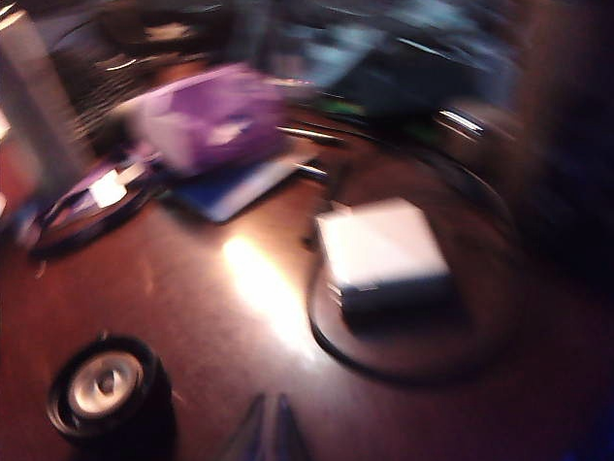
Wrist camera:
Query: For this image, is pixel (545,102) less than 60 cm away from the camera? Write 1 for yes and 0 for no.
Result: 1
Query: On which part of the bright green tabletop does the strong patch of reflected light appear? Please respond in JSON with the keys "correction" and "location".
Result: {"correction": "The tabletop is not bright green; it is dark reddish-brown.", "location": "near the middle of the view"}
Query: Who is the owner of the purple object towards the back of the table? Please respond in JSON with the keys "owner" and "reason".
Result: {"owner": null, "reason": "The photograph does not show who owns the purple object."}
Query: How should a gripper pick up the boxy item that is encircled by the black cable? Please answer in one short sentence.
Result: Grasp it gently by two opposite sides and lift it straight up, keeping clear of the surrounding cable.
